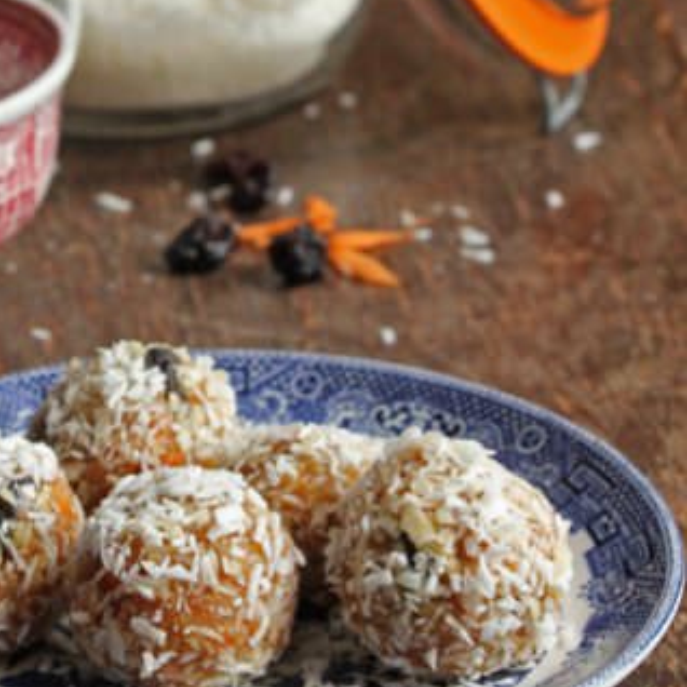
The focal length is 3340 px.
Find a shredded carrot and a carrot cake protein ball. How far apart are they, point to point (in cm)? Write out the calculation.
Shredded carrot: pixel (361, 266), depth ≈ 67.0 cm
Carrot cake protein ball: pixel (450, 560), depth ≈ 50.0 cm
Offset across the image ≈ 4.2 cm
Depth offset = 67.0 - 50.0 = 17.0 cm
Distance = √(offset across the image² + depth offset²) = √(4.2² + 17.0²) = 17.5 cm
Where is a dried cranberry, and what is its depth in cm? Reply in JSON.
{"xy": [240, 180], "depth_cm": 71.1}
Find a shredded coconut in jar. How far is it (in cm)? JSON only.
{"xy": [165, 1], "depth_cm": 74.0}
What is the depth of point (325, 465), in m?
0.528
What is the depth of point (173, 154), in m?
0.740
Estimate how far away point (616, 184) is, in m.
0.716
